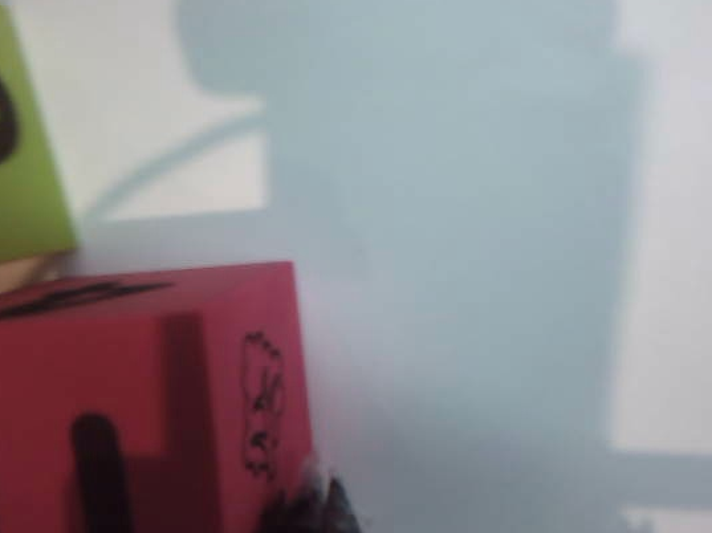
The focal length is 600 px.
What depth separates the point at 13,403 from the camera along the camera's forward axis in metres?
0.07

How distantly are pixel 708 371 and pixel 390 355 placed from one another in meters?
0.06

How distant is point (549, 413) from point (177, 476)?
0.08m

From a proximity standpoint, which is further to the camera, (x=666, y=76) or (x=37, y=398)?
(x=666, y=76)

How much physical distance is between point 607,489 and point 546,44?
9.1cm

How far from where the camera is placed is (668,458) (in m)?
0.12

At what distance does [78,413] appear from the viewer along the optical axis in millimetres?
74

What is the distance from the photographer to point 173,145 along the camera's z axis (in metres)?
0.12

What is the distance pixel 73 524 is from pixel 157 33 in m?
0.09

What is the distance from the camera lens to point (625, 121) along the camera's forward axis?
11.4 cm

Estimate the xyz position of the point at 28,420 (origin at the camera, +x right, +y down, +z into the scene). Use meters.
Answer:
(-0.039, 0.018, 0.074)

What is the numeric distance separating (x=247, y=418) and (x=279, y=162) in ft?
0.18

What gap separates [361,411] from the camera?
0.418 ft

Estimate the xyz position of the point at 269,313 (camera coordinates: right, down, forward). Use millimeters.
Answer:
(-14, 8, 102)

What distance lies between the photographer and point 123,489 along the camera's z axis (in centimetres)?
7.4

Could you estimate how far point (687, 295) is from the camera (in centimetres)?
11.7

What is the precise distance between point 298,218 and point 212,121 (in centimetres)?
2.6

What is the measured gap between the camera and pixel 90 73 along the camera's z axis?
0.403 feet

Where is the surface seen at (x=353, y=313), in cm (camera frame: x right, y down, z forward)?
(-0.1, 1.0, 12.5)

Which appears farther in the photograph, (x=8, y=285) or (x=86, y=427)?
(x=8, y=285)

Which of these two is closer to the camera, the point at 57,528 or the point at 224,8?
the point at 57,528
